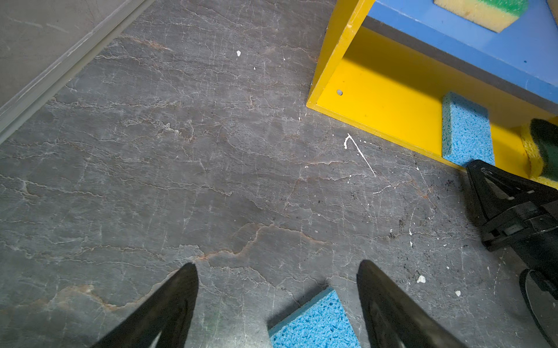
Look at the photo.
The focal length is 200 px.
**i'm wondering: would 30 centimeters forward leave the fingertips short of the blue sponge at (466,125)?
a) Yes b) No**
b)

**Based on the image, should the gripper go right or left to steer clear of the blue sponge?
a) right b) left**
b)

**Along the image's horizontal axis, which side of the yellow bottom board at (394,83) do the jaws fall on?
a) left b) right**
a)

